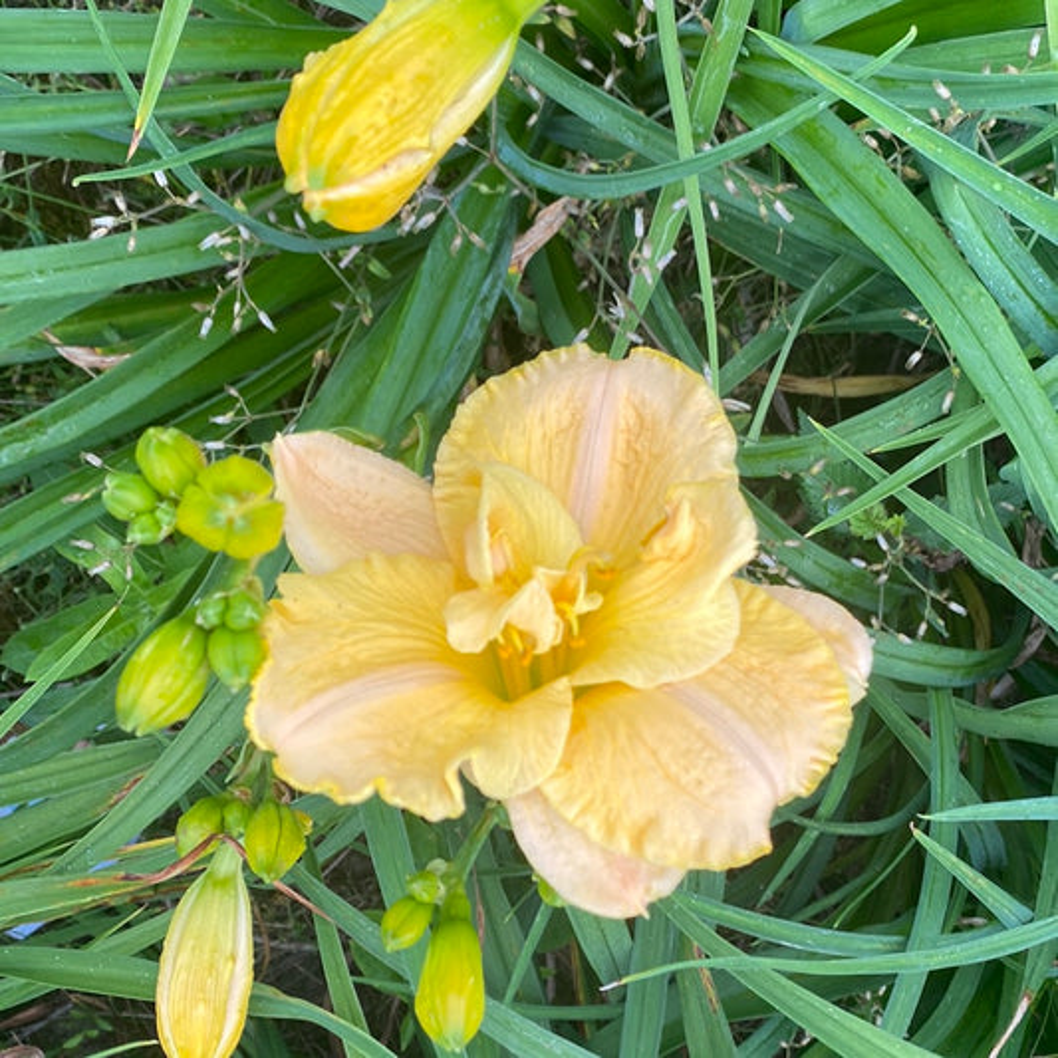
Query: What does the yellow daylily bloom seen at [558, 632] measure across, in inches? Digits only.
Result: 5.2
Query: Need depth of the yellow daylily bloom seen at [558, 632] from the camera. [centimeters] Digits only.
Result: 39.2
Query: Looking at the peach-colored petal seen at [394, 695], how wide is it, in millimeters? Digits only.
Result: 56
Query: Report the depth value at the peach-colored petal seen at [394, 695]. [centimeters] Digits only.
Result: 38.1
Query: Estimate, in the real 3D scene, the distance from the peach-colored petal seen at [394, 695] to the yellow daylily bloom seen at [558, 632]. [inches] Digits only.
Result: 1.6
